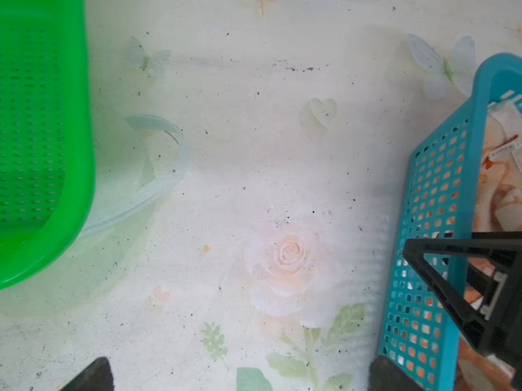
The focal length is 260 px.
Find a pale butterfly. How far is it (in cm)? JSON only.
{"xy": [152, 63], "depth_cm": 26.5}
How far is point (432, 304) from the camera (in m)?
0.21
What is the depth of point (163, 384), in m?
0.24
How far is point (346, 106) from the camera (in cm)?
30.3
